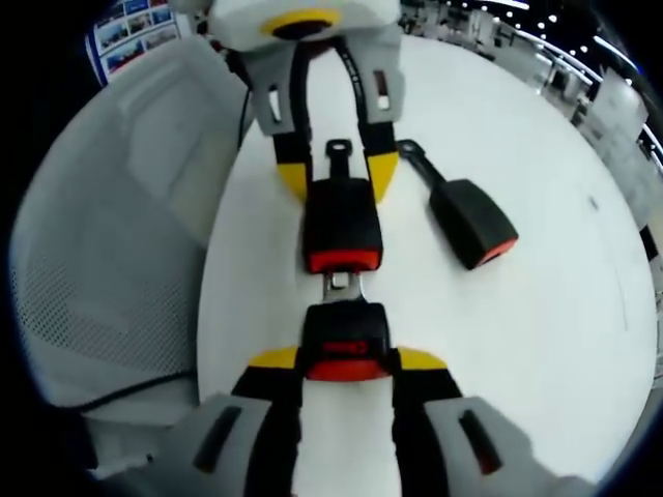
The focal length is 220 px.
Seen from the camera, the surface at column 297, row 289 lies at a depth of 15.2 cm.
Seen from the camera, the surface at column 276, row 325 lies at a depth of 14.1 cm.
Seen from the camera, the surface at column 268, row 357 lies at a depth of 8.9 cm.
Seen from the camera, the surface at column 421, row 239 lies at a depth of 16.5 cm.
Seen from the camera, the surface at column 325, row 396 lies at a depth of 11.9 cm.
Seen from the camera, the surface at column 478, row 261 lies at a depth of 13.6 cm.
